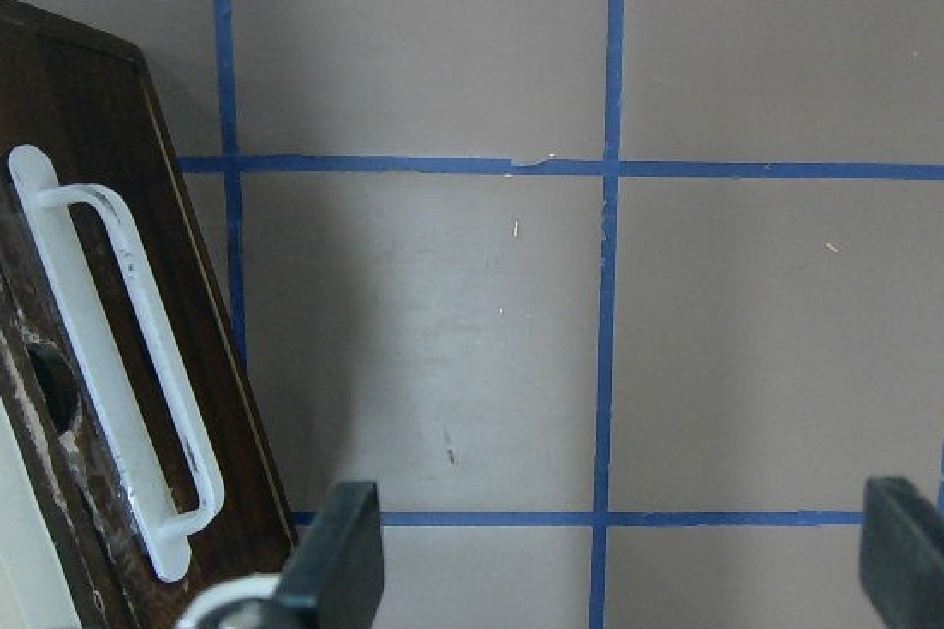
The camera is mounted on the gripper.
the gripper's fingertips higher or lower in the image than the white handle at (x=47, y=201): lower
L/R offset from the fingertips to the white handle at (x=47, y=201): left: 9.1in
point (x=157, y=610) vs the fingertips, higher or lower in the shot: lower
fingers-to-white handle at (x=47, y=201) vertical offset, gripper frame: up: 1.7in
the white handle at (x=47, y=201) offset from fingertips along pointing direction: 7.2in
